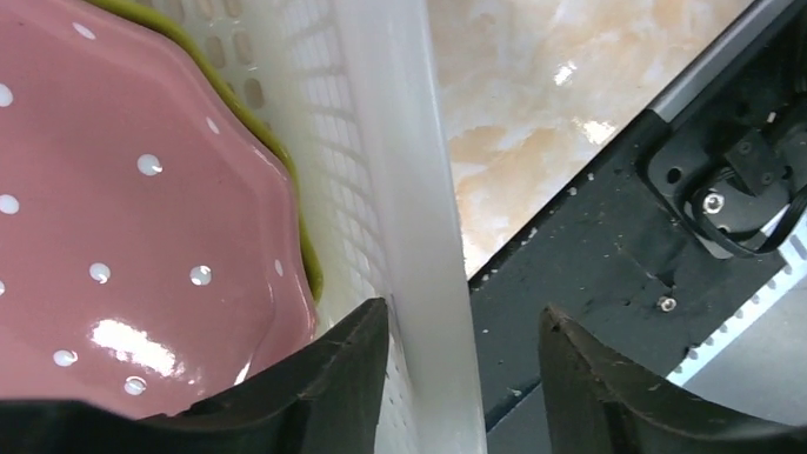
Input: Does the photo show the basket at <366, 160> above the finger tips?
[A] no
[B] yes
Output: B
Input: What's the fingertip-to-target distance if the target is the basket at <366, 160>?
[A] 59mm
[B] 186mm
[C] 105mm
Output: A
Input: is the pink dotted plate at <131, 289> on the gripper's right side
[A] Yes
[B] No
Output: B
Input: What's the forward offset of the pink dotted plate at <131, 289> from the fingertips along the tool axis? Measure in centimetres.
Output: 2.0cm
